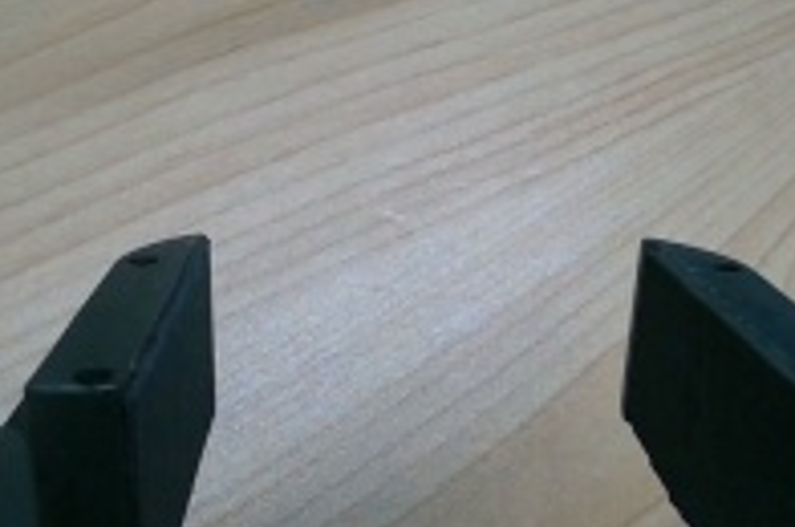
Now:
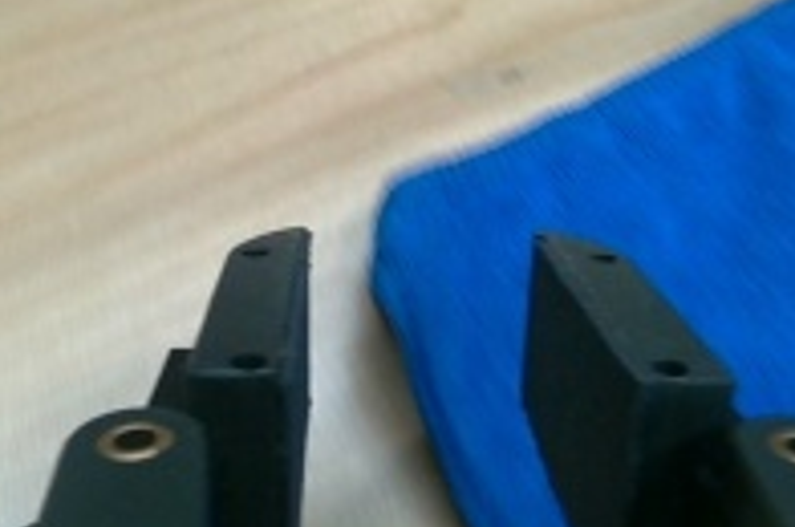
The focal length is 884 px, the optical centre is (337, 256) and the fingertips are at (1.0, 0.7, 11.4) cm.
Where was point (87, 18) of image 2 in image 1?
out of view
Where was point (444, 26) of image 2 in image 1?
out of view
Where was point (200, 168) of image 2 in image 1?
[64, 67]
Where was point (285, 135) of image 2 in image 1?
[147, 40]
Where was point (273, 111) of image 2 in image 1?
[137, 19]
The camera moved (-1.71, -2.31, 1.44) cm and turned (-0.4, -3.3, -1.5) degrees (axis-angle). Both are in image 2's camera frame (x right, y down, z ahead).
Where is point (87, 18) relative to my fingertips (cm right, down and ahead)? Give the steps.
In image 1: out of view, so can't triangulate
Depth ~ 17.7 cm
Right of the camera = (x - centre x) * depth / focal length = (87 - 337) * 17.7 / 884 = -5.0 cm
Down from the camera = (y - centre y) * depth / focal length = (18 - 256) * 17.7 / 884 = -4.8 cm
Offset = (right, down, depth) - fingertips = (-5.0, -4.8, 17.7) - (1.0, 0.7, 11.4) = (-6.0, -5.5, 6.3) cm
Between the fingers? no
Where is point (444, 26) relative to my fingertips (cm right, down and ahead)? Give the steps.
In image 1: out of view, so can't triangulate
Depth ~ 18.7 cm
Right of the camera = (x - centre x) * depth / focal length = (444 - 337) * 18.7 / 884 = 2.3 cm
Down from the camera = (y - centre y) * depth / focal length = (26 - 256) * 18.7 / 884 = -4.9 cm
Offset = (right, down, depth) - fingertips = (2.3, -4.9, 18.7) - (1.0, 0.7, 11.4) = (1.3, -5.6, 7.3) cm
Between the fingers? no
